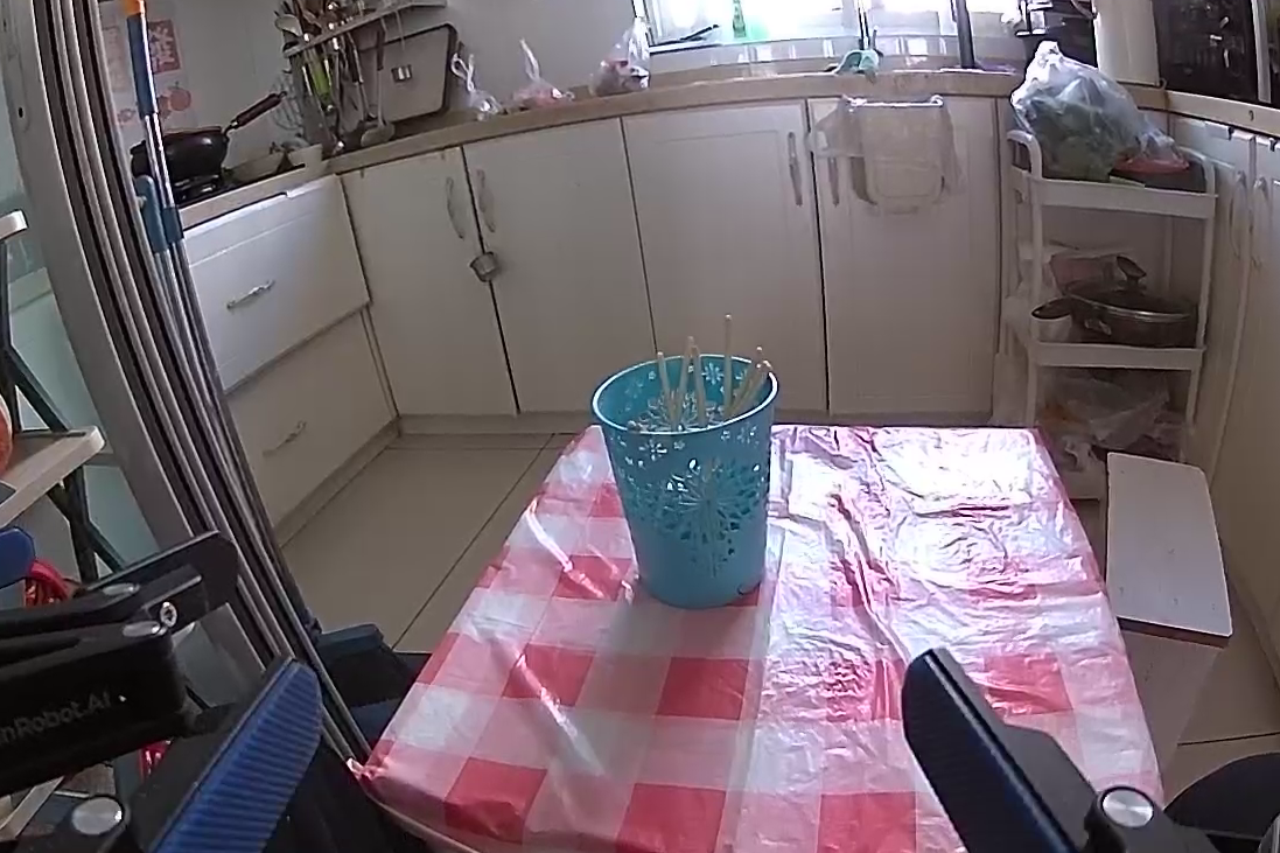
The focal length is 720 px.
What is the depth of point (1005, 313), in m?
1.174
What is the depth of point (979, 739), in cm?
8.7
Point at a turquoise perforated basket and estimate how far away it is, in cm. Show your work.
Location: (693, 486)
Edge pixels: (616, 480), (768, 492)
Apparent span = √((768 - 616)² + (492 - 480)²) = 152 px
Actual span ≈ 10.8 cm
Depth = focal length × actual span / apparent span = 720 × 10.8 / 152 = 51.2 cm
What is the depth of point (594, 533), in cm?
63.6
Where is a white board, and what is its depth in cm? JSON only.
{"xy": [1167, 545], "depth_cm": 68.5}
